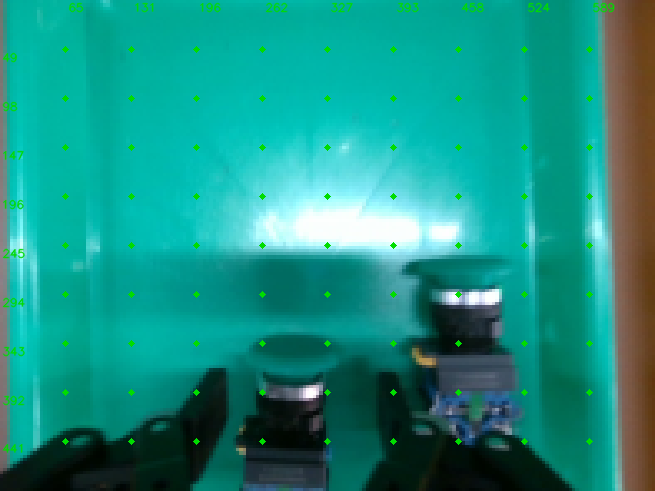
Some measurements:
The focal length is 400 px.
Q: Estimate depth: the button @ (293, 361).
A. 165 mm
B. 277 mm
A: A
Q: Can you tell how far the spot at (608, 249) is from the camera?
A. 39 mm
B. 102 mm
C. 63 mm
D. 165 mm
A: D
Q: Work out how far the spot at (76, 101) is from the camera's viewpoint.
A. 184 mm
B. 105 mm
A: A
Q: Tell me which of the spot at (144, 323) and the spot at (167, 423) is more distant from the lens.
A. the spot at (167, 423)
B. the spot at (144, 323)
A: B
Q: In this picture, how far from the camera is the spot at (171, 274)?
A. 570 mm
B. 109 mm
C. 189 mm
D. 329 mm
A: C
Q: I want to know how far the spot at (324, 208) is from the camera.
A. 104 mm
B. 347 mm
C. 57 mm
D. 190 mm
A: D
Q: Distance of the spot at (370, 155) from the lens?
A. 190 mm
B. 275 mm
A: A
